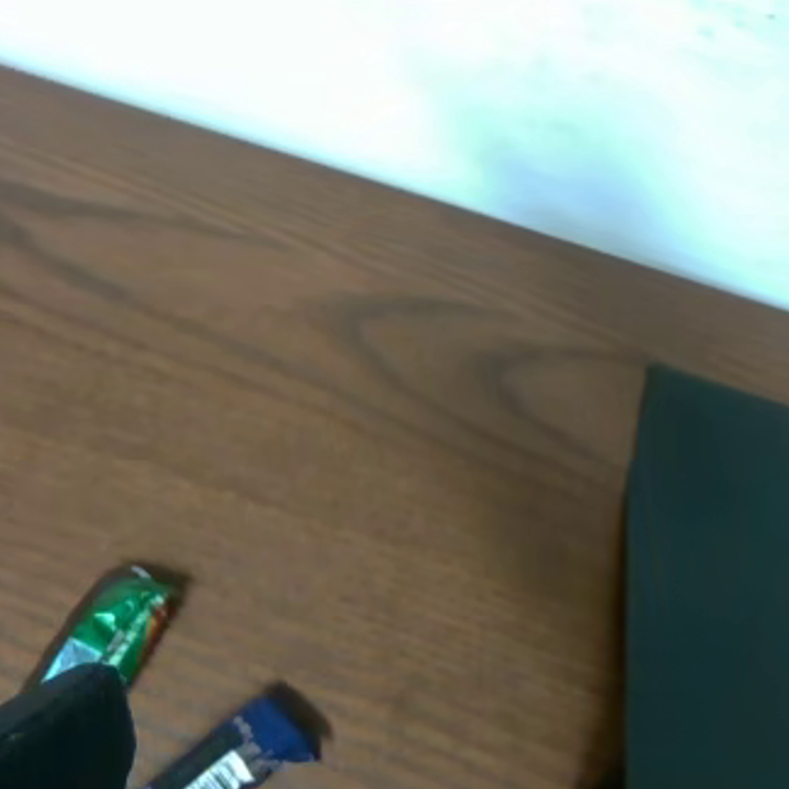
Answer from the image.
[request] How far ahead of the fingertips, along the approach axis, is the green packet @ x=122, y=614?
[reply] Around 7.4 in
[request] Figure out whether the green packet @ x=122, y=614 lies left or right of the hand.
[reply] Left
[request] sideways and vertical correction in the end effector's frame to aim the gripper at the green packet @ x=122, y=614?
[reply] Left 5.9 in, then down 5.5 in
